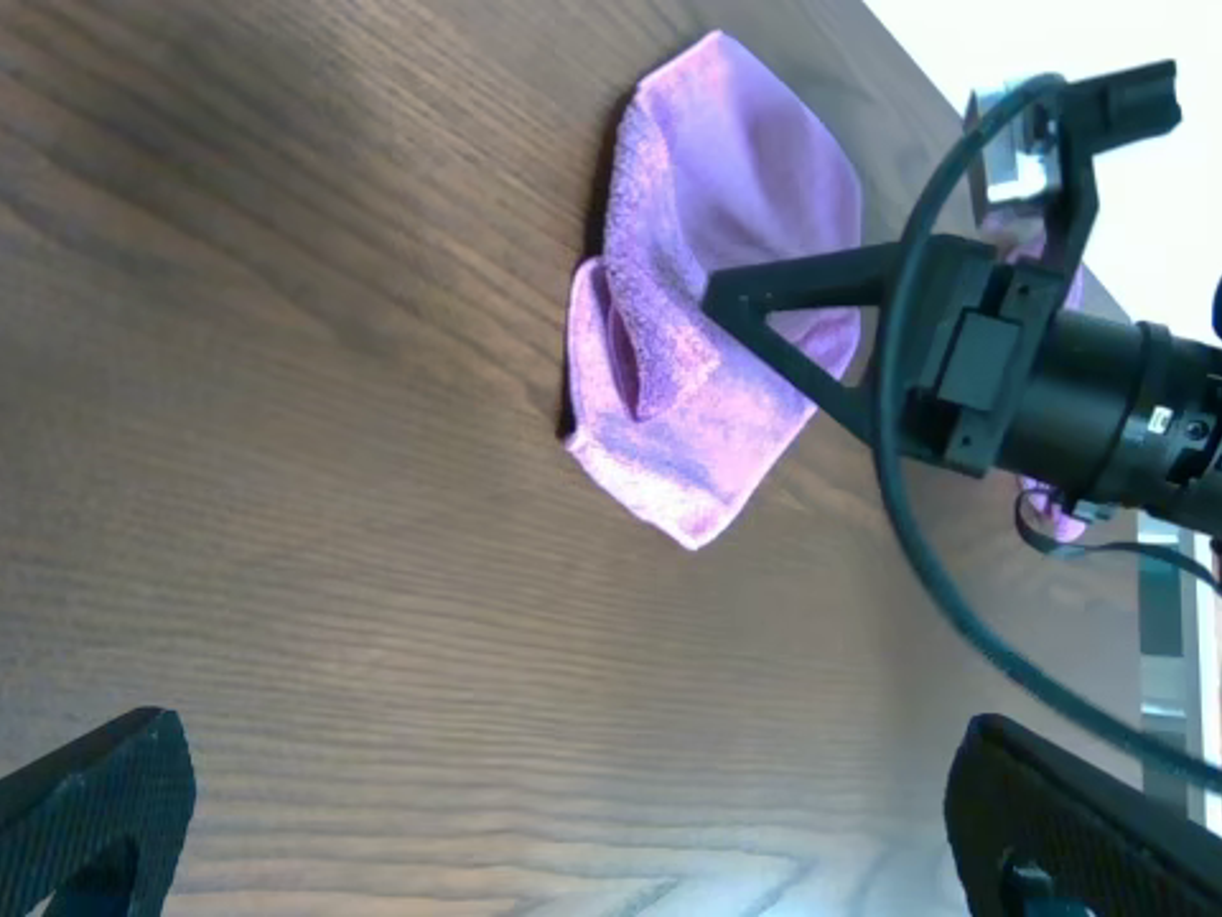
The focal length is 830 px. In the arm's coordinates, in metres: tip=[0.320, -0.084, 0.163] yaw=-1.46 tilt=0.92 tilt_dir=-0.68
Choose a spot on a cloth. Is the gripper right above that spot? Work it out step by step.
Cloth: pixel (734, 174)
Where the gripper would land: (113, 647)
Offset right in the image ~ 0.261 m
Offset up in the image ~ 0.220 m
Image right, in the arm's axes = (cos(yaw), sin(yaw)) = (cos(-1.46), sin(-1.46)) = (0.111, -0.994)
Image up, in the arm's axes = (-sin(yaw), cos(yaw)) = (0.994, 0.111)
Move = offset right * image right + offset up * image up = 0.261 * (0.111, -0.994) + 0.220 * (0.994, 0.111) = (0.248, -0.235) m
Goal = tip + move = (0.320, -0.084) + (0.248, -0.235) = (0.568, -0.319) m
Distance to move = sqrt(0.248**2 + (-0.235)**2) = 0.342 m
Lined up (within 0.02 m)? 0.342 >= 0.02, so no
